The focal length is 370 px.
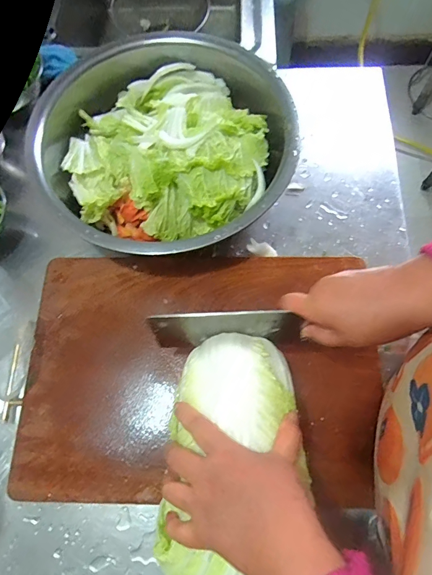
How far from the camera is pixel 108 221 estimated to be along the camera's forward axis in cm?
56.9

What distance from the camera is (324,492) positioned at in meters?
0.452

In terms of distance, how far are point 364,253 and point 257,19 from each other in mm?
550

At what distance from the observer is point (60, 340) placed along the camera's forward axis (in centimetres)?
51.1

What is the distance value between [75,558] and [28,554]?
59 mm

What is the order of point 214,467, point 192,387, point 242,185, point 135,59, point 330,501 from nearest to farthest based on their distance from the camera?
point 214,467 < point 192,387 < point 330,501 < point 242,185 < point 135,59

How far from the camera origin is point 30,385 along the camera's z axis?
0.493 meters

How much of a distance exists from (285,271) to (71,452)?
374 mm

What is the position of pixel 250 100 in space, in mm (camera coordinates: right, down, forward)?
(57, -305, 602)

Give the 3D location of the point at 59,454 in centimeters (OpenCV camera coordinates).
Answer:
(-19.8, 21.1, 46.9)

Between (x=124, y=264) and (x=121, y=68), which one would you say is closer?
(x=124, y=264)

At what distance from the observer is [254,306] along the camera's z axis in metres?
0.532

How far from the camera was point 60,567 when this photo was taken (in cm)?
44.9

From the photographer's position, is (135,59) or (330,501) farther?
(135,59)

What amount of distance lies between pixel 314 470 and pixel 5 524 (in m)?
0.390

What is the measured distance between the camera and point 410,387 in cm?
29.3

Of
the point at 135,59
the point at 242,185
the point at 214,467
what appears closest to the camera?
the point at 214,467

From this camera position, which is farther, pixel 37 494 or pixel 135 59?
pixel 135 59

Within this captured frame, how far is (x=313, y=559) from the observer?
25.3 cm

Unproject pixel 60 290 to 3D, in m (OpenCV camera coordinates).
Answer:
(-0.224, 0.005, 0.534)

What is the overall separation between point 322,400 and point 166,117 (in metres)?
0.447

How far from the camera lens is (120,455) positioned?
1.539 ft

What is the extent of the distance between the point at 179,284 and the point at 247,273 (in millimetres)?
99
